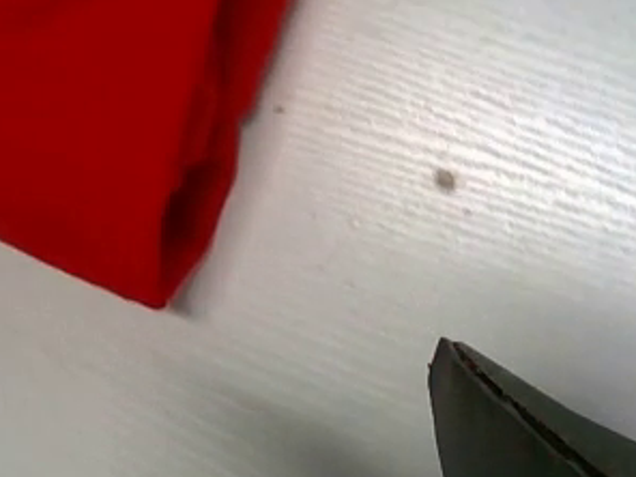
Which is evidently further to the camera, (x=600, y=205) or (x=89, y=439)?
(x=89, y=439)

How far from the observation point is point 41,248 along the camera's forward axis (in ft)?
0.840

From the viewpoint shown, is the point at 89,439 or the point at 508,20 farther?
the point at 89,439

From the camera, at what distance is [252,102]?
26.2 centimetres

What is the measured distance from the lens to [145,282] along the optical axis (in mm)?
247

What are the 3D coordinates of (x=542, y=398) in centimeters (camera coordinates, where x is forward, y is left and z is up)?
(11.8, -3.1, -2.2)

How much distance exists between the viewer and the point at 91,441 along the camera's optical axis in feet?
0.900

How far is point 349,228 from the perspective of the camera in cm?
25.3

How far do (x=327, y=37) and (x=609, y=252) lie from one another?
0.335 ft

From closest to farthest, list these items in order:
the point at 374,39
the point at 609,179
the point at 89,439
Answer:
the point at 609,179 → the point at 374,39 → the point at 89,439

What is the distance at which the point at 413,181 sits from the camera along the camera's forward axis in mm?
248

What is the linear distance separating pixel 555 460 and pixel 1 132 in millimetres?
205

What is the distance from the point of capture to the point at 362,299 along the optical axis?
0.251m

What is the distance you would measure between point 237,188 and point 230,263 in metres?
0.024

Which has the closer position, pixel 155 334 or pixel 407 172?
pixel 407 172

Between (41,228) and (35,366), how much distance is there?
0.058 m

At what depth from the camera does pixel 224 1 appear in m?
0.248

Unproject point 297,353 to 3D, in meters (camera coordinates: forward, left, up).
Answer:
(0.256, 0.007, -0.035)

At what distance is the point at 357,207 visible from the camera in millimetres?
253

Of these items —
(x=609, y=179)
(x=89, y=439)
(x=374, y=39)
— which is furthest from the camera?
(x=89, y=439)

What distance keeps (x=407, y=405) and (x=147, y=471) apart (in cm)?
8.9

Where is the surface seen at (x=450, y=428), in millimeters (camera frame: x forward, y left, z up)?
(143, -22, -32)

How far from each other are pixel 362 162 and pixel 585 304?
0.074m
